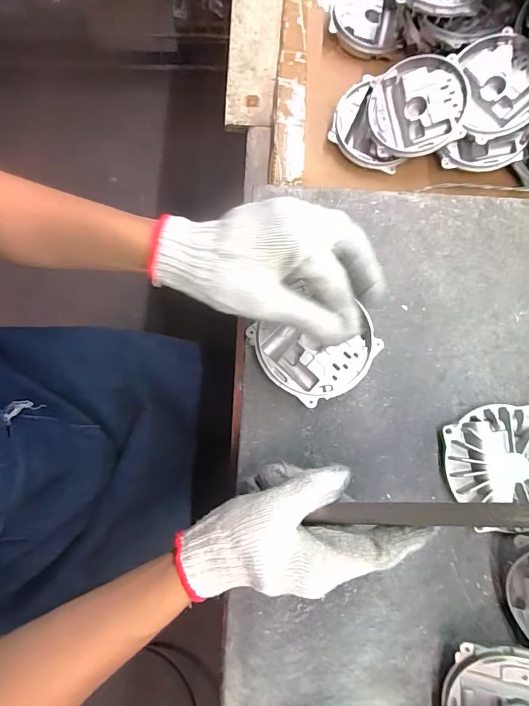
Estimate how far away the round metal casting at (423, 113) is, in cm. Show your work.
Endpoints: (417, 55), (417, 157)
Actual size ≈ 12.0 cm
Apparent size = 157 − 55 = 102 px
Focal length ≈ 400 px
Distance = focal length × actual size / apparent size = 400 × 12.0 / 102 = 47.1 cm
